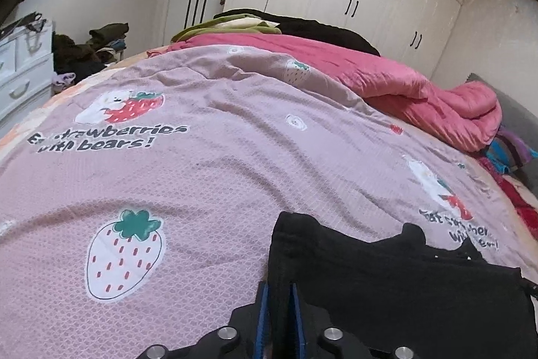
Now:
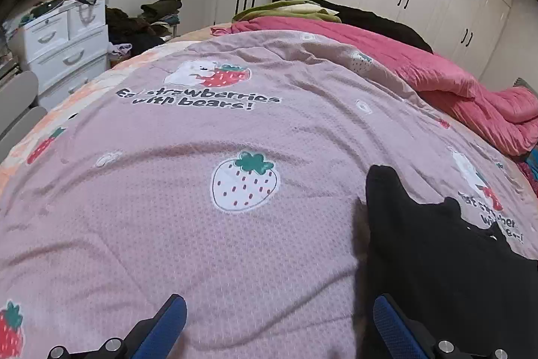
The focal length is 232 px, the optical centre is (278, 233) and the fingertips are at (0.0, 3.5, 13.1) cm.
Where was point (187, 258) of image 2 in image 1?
out of view
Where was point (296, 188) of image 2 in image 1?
[185, 256]
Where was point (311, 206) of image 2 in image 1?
[203, 282]
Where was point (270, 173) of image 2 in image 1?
[154, 236]
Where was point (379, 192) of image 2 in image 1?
[287, 254]
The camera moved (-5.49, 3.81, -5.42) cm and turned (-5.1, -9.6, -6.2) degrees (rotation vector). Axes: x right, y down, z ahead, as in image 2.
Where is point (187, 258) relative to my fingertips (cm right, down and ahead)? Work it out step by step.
Match in image 1: out of view, so can't triangulate
Depth ≈ 15.5 cm
Right of the camera ≈ -6.5 cm
Down from the camera ≈ 1.7 cm
From the fingertips = (right, down, depth) − fingertips = (-6.5, 1.7, 15.5) − (0.0, 3.5, 13.1) = (-6.5, -1.8, 2.4) cm
Between the fingers? no
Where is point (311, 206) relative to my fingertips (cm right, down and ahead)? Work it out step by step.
Match in image 1: (203, 282)
Lens distortion: small
Without the rotation = (203, 282) rotated by (5.1, 9.6, 6.2) degrees = (241, 253)
Shift in x = 241 − 311 = -70 px
Pixels from centre = 241 − 278 = -37 px
Depth = (focal length × move right − pixels from centre × move ahead) ÷ shift = (232 × (-5.49) − (-37) × (-5.42)) ÷ (-70) = (-1273.68 − 200.54) ÷ (-70) = -1474.22 ÷ (-70) = 21.1 cm
Right of the camera = (x − centre x) × depth ÷ focal length = (311 − 278) × 21.1 ÷ 232 = 3.0 cm
Down from the camera = (y − centre y) × depth ÷ focal length = (206 − 233) × 21.1 ÷ 232 = -2.5 cm
From the fingertips = (right, down, depth) − fingertips = (3.0, -2.5, 21.1) − (0.0, 3.5, 13.1) = (3.0, -6.0, 8.0) cm
Between the fingers? no
